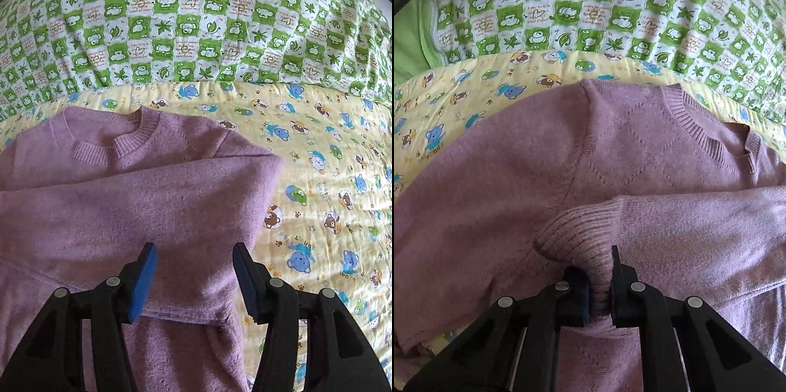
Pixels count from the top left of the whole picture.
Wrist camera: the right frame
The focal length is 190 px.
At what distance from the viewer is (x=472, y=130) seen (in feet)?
0.516

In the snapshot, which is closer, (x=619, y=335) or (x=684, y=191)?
(x=619, y=335)

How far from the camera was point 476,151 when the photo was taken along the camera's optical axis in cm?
15.4

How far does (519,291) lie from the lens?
0.118 metres

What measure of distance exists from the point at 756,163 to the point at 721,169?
3.94 inches

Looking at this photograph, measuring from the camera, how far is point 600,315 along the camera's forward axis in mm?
83

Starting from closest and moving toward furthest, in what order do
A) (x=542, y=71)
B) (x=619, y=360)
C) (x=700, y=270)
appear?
(x=619, y=360) → (x=700, y=270) → (x=542, y=71)

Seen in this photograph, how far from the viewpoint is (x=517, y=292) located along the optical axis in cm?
11.7

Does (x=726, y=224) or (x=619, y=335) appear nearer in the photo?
(x=619, y=335)

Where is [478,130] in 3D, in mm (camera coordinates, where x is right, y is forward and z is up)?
(-115, 159, 68)

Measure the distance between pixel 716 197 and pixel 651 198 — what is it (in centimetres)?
8.9

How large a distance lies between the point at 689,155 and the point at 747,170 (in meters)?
0.119

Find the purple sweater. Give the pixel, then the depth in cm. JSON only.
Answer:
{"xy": [530, 186], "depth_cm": 15.2}

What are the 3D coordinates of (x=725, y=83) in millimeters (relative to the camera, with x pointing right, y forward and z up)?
(262, 244, 228)

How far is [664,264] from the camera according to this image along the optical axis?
0.456 feet

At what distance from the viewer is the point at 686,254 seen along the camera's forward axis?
0.144 meters

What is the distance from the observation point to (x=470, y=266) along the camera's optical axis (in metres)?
0.120

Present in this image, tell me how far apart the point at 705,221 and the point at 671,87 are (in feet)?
0.561
